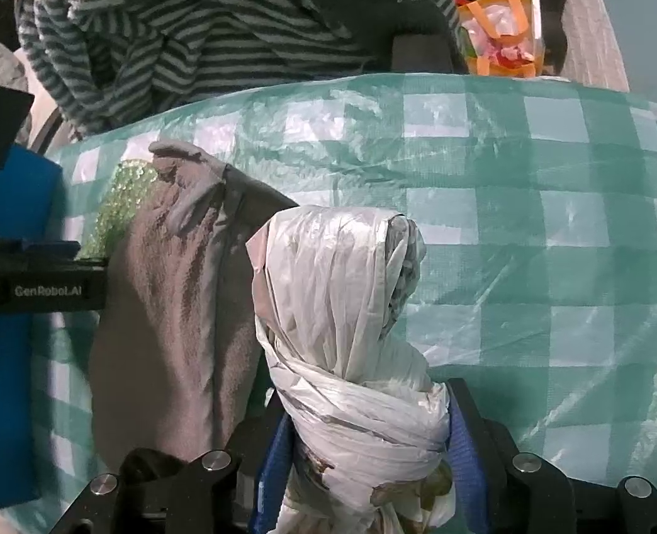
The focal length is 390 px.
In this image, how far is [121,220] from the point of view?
228mm

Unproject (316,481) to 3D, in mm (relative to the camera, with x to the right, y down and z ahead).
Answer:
(-5, 57, 94)

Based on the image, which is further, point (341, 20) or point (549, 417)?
point (341, 20)

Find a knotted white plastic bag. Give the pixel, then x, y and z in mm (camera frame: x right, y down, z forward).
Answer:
(349,337), at (5, 17, 90)

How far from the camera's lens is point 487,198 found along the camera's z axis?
0.182m

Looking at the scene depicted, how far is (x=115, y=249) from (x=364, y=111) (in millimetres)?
156

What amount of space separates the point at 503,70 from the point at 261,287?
0.711 m

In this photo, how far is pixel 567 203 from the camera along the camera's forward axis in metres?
0.169

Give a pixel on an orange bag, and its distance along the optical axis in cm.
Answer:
[501,34], 58.4 cm

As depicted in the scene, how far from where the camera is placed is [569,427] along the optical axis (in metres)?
0.147

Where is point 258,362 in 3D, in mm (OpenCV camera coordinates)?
(-35, 46, 183)

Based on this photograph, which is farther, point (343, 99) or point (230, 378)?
point (343, 99)

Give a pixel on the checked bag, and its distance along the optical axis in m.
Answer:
[606,261], 0.157 m

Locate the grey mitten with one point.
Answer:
(167,312)

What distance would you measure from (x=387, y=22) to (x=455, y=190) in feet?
0.736

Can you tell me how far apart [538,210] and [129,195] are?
0.829 feet

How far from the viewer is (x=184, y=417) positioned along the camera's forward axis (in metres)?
0.174

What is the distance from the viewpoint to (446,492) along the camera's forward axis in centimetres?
11.3

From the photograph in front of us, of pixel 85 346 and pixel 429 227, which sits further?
pixel 85 346

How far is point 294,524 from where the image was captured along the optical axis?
0.334 feet

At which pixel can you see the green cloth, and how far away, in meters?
(119, 204), 0.239 meters

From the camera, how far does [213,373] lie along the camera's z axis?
0.170m
